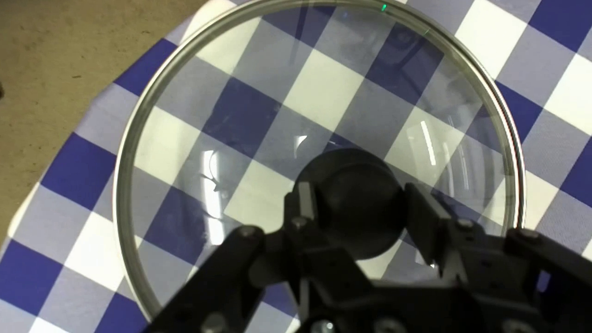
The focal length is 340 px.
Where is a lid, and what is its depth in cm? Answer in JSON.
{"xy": [241, 115], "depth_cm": 23.4}
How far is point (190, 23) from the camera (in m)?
0.235
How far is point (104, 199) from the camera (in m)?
0.240
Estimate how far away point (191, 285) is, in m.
0.093
